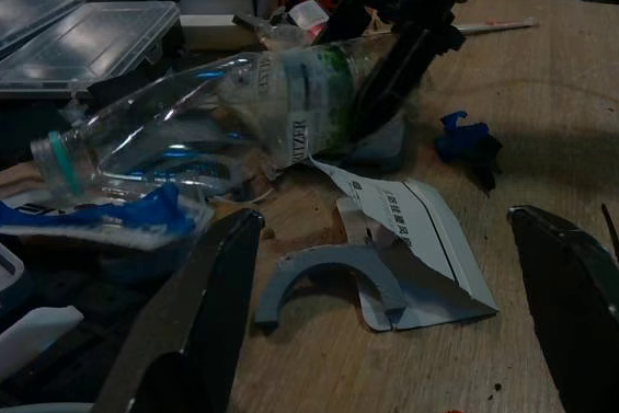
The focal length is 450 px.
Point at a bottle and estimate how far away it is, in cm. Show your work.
Position in the image: (190, 129)
Edges: (45, 180), (359, 83)
Apparent size = sqrt((359 - 45)^2 + (180 - 83)^2) = 329 px
Actual size: about 16.6 cm
Distance from the camera = focal length * actual size / apparent size = 450 * 16.6 / 329 = 22.7 cm
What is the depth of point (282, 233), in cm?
23.7
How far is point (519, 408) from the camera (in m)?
0.162
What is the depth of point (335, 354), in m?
0.182
